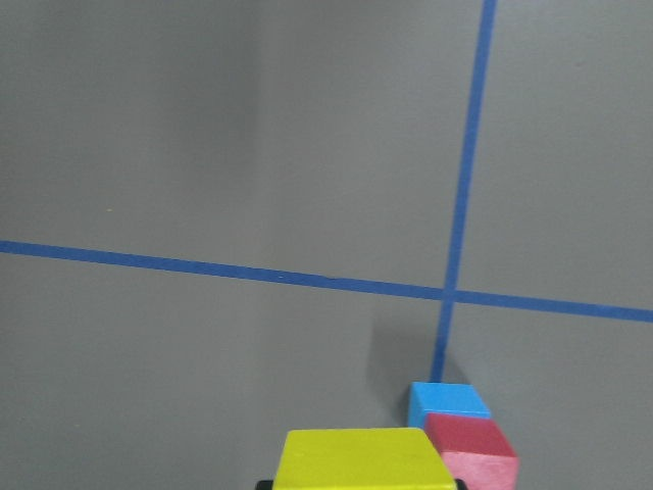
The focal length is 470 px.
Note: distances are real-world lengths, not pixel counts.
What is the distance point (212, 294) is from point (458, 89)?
9.92 inches

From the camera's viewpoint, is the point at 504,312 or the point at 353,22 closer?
the point at 353,22

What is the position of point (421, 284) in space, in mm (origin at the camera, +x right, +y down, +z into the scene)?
(77, 30, 383)

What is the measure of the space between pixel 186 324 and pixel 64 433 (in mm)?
146

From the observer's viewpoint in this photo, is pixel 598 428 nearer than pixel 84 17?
No

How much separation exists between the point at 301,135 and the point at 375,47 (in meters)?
0.086

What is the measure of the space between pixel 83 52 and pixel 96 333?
22.3 cm

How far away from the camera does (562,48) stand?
356mm

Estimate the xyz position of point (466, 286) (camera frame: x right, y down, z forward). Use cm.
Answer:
(11.3, 3.2, 38.2)

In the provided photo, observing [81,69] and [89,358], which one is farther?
[89,358]

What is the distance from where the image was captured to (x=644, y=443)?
1.305 feet

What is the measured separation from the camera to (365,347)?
391mm

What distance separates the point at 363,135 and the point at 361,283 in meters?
0.117

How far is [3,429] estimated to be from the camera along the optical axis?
40.5 cm

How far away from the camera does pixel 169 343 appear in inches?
15.47

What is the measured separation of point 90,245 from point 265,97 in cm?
18.5

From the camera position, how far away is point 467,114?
1.195ft

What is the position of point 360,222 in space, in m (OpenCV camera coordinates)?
(0.027, -0.020, 0.377)

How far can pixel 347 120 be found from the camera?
14.43 inches

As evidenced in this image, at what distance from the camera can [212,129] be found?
0.369m

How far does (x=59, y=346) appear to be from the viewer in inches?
15.53
